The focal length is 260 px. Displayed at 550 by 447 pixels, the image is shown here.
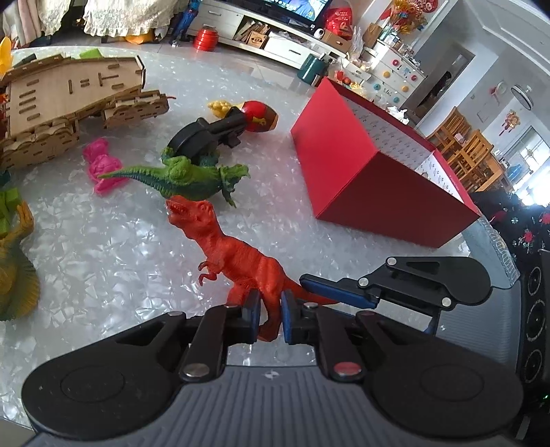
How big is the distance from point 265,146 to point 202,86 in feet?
0.540

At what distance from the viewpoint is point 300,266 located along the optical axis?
0.241 m

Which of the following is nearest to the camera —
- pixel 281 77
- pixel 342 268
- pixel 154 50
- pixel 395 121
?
pixel 342 268

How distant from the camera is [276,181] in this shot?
0.297 metres

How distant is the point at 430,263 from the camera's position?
6.32 inches

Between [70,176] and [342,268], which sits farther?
[342,268]

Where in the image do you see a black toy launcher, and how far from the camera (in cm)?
(206, 138), 21.5 cm

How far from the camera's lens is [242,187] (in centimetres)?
26.5

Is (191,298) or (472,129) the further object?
(472,129)

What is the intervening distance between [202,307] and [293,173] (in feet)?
0.690

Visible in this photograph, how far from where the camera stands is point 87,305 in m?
0.137

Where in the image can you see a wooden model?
(65,103)

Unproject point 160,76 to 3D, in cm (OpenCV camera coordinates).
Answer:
(-17.9, -25.5, 33.0)

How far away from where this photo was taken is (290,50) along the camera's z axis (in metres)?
1.811

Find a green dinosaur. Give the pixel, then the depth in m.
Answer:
(186, 179), 0.191 m

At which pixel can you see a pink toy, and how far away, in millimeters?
(101, 165), 186 millimeters

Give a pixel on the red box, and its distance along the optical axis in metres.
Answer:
(364, 172), 0.227 metres

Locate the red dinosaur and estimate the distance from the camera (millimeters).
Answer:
(237, 256), 152 millimeters

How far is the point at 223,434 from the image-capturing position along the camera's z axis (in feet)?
0.141

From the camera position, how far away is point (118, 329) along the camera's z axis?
0.140 m

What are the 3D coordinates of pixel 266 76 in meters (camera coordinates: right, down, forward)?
(-0.030, -1.141, 1.607)

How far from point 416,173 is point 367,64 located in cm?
246.0

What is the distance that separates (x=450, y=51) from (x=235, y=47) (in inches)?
142.10
